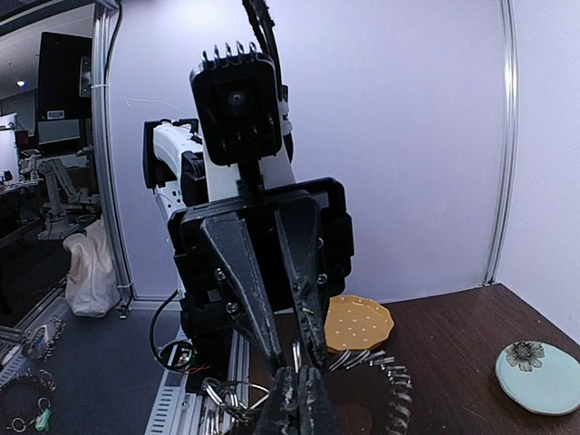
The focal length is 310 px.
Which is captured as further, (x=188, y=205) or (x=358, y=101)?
(x=358, y=101)

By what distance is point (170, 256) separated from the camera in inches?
27.03

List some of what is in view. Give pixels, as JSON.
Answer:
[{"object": "keyring", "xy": [297, 355]}]

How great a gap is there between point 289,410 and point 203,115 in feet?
0.371

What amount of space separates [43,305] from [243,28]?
857 mm

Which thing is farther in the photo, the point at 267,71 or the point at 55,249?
the point at 55,249

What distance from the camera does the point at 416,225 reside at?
0.735 m

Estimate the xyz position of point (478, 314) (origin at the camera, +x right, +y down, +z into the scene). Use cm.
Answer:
(43.5, 23.3, 61.4)

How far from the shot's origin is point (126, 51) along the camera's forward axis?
54.1 centimetres

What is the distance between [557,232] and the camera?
543 millimetres

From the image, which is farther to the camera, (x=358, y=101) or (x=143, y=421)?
(x=358, y=101)

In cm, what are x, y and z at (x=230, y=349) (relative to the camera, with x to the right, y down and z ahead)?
(-12.0, 25.3, 53.6)

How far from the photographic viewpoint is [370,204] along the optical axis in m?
0.709

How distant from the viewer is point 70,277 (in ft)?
1.979

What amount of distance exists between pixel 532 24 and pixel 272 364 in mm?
930

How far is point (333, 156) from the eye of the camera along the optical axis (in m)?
0.669

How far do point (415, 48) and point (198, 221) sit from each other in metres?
0.686

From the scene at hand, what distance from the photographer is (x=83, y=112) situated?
25.17 inches
